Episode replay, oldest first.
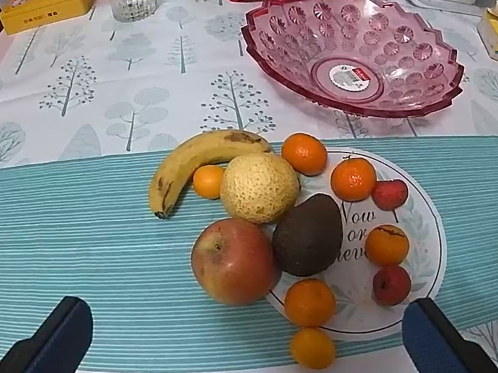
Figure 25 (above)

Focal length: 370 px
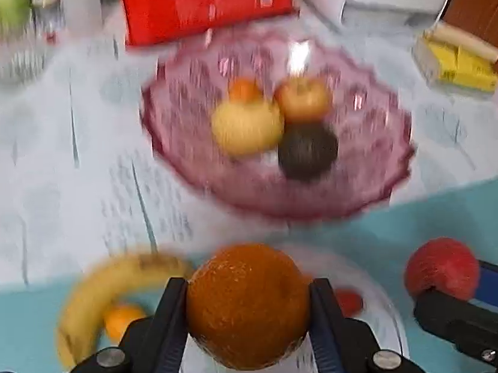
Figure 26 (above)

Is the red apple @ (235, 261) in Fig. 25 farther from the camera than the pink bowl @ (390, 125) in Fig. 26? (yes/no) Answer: no
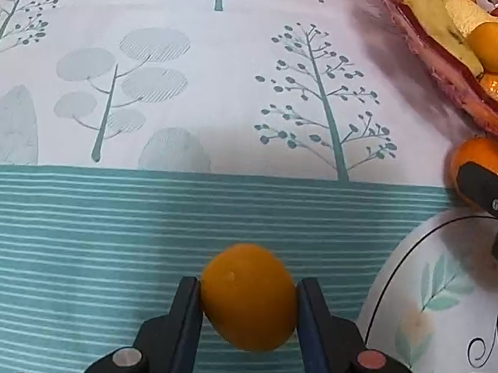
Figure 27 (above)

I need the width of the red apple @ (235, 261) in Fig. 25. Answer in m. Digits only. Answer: 0.063
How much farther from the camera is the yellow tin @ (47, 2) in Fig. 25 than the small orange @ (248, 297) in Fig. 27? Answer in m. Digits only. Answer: 0.434
